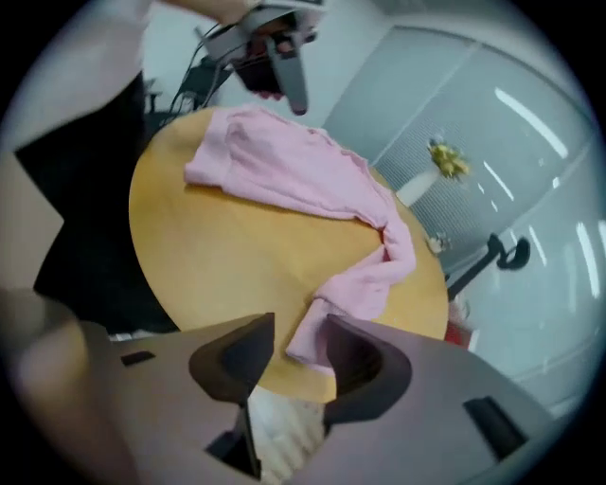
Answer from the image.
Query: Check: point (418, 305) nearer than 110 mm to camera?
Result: Nope.
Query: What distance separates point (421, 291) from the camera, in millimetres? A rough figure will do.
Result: I'd say 245 mm.
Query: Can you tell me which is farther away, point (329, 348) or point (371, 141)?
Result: point (371, 141)
